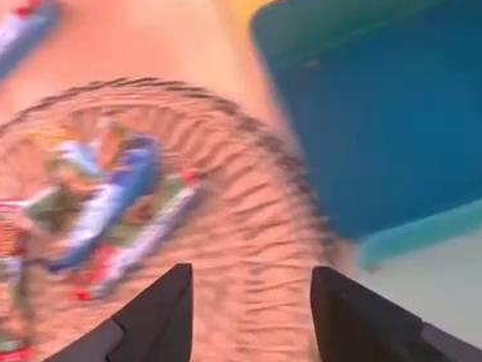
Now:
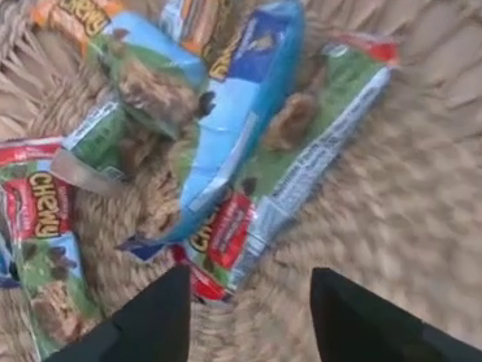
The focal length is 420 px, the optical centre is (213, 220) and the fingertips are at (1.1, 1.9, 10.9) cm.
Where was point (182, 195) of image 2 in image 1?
[70, 240]
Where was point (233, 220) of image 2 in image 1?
[103, 258]
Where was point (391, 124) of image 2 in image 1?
[202, 218]
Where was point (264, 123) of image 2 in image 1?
[123, 207]
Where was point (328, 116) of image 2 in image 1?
[162, 209]
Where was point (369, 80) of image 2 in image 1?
[184, 192]
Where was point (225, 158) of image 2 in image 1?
[96, 222]
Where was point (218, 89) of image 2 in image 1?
[103, 188]
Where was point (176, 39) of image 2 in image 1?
[93, 159]
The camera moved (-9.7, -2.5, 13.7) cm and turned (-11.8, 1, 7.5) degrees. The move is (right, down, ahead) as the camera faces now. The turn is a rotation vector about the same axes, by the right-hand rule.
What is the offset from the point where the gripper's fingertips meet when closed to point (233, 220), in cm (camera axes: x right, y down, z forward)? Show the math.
In image 1: (103, 258)
Lens distortion: small
Corrected for the turn = (103, 258) rotated by (11.8, -1, -7.5) degrees = (95, 186)
Disparity in x = 95 - 233 = -138 px
Pixels from centre = 95 - 213 = -118 px
Depth = (focal length * move right - pixels from centre * move ahead) / disparity = (420 * (-9.7) - (-118) * 13.7) / (-138) = (-4074 - (-1616.6)) / (-138) = -2457.4 / (-138) = 17.8 cm
Right of the camera = (x - centre x) * depth / focal length = (233 - 213) * 17.8 / 420 = 0.8 cm
Down from the camera = (y - centre y) * depth / focal length = (220 - 220) * 17.8 / 420 = 0.0 cm
Offset = (right, down, depth) - fingertips = (0.8, 0.0, 17.8) - (1.1, 1.9, 10.9) = (-0.3, -1.9, 6.9) cm
Between the fingers? no
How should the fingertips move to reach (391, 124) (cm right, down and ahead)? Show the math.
In image 1: (202, 218)
Lens distortion: small
Corrected for the turn = (202, 218) rotated by (11.8, -1, -7.5) degrees = (188, 132)
Disparity in x = 188 - 391 = -203 px
Pixels from centre = 188 - 213 = -25 px
Depth = (focal length * move right - pixels from centre * move ahead) / disparity = (420 * (-9.7) - (-25) * 13.7) / (-203) = (-4074 - (-342.5)) / (-203) = -3731.5 / (-203) = 18.4 cm
Right of the camera = (x - centre x) * depth / focal length = (391 - 213) * 18.4 / 420 = 7.8 cm
Down from the camera = (y - centre y) * depth / focal length = (124 - 220) * 18.4 / 420 = -4.2 cm
Offset = (right, down, depth) - fingertips = (7.8, -4.2, 18.4) - (1.1, 1.9, 10.9) = (6.7, -6.1, 7.5) cm
Between the fingers? no
